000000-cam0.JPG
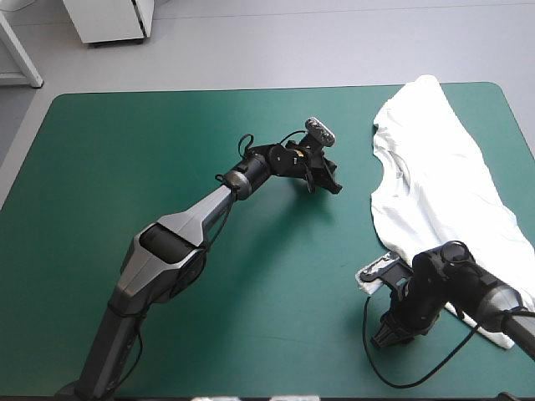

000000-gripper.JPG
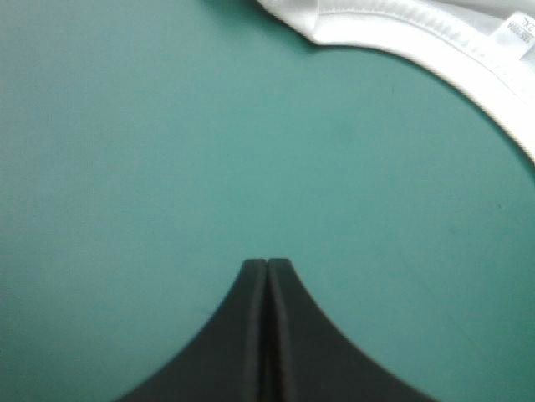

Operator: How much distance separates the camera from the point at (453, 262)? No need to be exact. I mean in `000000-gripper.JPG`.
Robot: 14cm.
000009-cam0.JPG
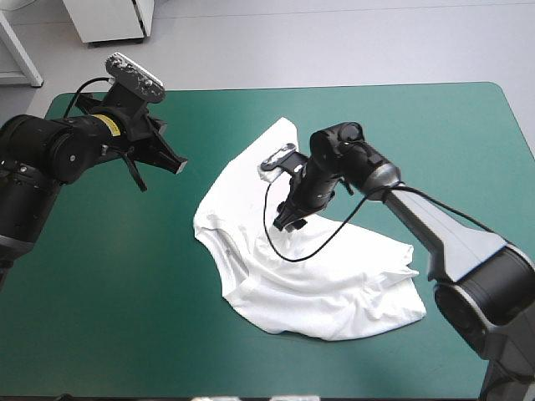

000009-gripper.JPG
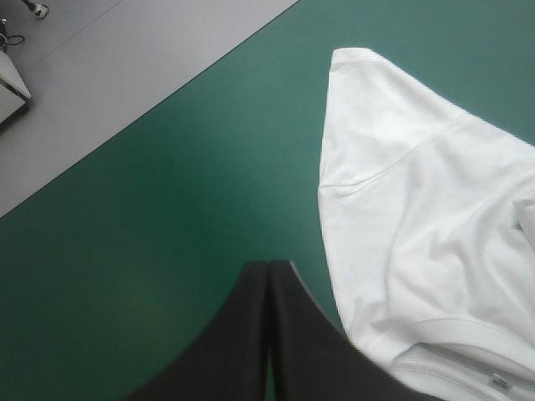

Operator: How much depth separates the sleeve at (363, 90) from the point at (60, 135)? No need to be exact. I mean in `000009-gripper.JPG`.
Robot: 132cm.
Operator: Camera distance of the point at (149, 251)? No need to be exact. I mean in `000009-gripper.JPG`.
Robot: 50cm.
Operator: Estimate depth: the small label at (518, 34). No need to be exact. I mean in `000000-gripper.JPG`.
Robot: 17cm.
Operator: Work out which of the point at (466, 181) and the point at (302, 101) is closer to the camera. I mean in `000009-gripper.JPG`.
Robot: The point at (466, 181).
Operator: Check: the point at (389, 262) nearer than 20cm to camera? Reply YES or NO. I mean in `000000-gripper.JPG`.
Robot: YES.
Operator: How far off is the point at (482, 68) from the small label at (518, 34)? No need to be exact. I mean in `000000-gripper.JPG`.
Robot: 2cm.
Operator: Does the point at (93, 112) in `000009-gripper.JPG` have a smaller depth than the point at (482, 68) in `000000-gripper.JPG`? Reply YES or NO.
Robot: NO.
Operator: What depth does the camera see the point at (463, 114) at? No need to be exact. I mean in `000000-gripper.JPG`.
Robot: 17cm.
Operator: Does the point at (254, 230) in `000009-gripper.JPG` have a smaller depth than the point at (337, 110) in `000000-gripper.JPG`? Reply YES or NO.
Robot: NO.
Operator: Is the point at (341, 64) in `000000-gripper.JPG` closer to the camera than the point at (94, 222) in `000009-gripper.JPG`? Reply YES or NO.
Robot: YES.
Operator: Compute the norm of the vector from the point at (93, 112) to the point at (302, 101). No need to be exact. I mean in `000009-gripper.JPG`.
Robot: 152cm.
